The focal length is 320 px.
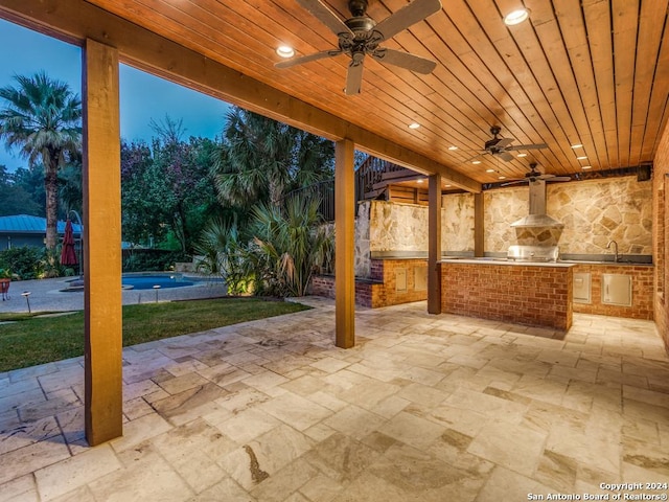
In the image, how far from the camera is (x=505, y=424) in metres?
2.23

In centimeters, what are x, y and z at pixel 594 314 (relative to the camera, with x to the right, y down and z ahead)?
(488, 119, 595)

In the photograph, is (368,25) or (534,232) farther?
(534,232)

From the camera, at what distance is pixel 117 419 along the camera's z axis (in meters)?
2.07

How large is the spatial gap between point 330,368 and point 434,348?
140 centimetres

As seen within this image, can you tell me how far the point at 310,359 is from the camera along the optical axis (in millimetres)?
3461

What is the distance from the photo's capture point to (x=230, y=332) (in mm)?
4492

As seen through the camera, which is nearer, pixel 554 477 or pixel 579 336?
pixel 554 477

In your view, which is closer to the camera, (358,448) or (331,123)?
(358,448)

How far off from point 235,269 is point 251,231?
989mm

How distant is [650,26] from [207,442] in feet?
13.0

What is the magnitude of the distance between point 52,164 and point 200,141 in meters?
5.82

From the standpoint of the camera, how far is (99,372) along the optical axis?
2.00 meters

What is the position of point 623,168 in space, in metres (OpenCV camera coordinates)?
(5.53, -1.57, 6.05)

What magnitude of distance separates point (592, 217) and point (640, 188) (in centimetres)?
86

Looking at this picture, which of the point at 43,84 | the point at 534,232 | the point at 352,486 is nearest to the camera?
the point at 352,486

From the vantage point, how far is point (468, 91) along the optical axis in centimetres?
308

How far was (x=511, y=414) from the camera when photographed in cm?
235

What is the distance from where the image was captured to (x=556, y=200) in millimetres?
6906

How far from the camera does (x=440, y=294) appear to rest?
19.6 feet

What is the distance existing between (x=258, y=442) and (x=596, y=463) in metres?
1.99

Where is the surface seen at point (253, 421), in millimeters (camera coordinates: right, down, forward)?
(-574, 1212, 2242)

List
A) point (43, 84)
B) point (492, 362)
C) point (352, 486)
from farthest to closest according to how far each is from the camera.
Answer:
point (43, 84), point (492, 362), point (352, 486)
